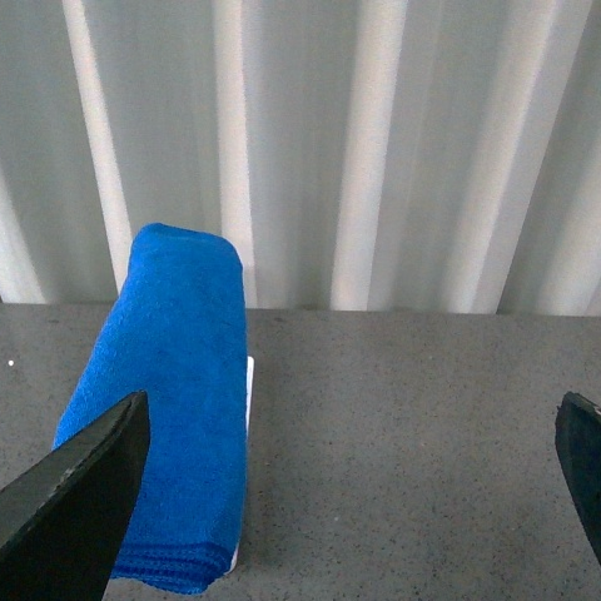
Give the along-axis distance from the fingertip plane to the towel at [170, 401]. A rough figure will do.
About 16 centimeters.
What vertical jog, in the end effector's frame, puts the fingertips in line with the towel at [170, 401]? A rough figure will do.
Down: 13 centimeters.
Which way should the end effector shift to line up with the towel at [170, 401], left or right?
Left.
